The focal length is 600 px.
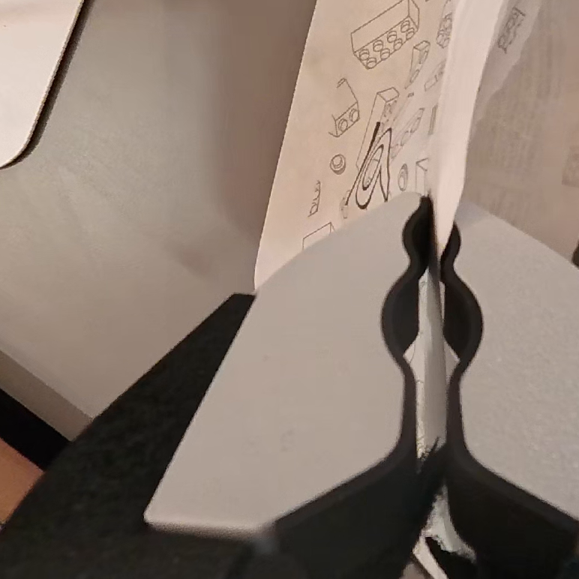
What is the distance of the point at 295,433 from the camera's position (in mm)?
77

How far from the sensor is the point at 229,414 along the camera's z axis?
0.265 feet

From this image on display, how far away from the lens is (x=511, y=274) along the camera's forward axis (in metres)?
0.095

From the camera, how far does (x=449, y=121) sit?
10.9 cm

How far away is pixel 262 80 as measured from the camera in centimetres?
25.1

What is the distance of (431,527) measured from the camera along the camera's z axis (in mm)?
222
